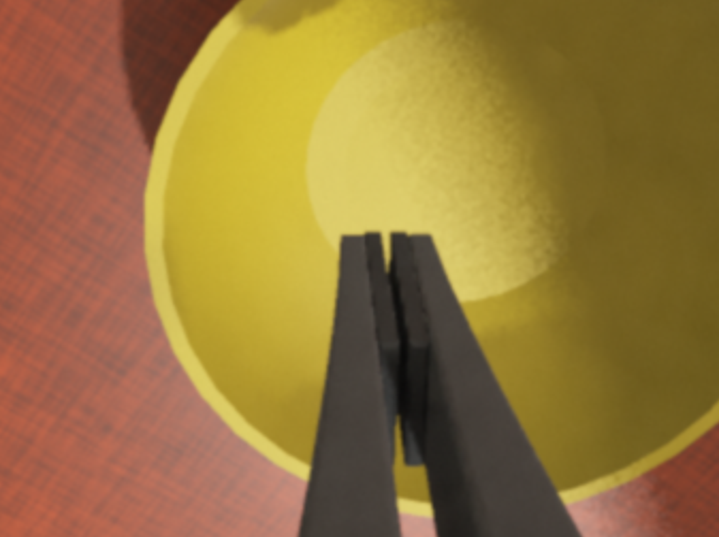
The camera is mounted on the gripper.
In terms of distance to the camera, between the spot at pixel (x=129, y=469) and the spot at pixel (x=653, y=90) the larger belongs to the spot at pixel (x=129, y=469).
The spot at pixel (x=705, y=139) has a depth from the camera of 185 mm.
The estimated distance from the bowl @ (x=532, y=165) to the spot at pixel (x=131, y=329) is 94 mm.
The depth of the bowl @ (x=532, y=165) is 201 mm.
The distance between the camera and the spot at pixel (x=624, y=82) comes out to 190 mm.
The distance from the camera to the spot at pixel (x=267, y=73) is 177 mm.
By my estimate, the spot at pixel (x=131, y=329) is 218 mm from the camera.
